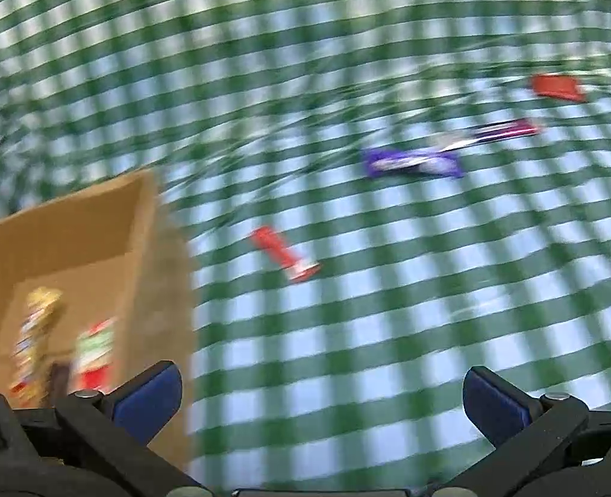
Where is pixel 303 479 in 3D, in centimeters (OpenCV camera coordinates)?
(-0.3, 17.6, 31.3)

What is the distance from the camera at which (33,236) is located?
48.2cm

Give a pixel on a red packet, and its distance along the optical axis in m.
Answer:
[560, 87], 0.578 m

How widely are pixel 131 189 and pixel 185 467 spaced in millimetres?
282

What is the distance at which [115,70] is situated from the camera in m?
0.644

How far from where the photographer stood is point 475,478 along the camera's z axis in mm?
60

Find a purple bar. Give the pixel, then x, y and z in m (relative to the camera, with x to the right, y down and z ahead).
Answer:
(412,163), at (0.125, -0.101, 0.515)

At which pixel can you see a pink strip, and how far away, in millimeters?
(496, 134), 533 millimeters

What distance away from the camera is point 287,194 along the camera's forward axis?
1.821 ft

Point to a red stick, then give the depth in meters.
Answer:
(284,256), 0.484 meters

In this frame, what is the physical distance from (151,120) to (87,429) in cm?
68.9

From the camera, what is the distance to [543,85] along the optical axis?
0.587 m

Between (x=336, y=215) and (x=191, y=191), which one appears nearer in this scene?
(x=336, y=215)

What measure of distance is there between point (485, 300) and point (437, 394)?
0.105m

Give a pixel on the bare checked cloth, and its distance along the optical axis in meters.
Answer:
(508, 341), 0.351 meters

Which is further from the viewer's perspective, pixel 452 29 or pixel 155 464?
pixel 452 29

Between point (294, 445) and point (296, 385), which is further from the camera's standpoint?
point (296, 385)

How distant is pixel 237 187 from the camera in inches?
23.18

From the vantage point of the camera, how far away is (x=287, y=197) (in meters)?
0.553

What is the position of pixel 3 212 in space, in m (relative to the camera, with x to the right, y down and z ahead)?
(-0.475, -0.060, 0.594)

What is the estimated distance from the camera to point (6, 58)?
602 millimetres

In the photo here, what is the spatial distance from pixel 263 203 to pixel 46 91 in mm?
451
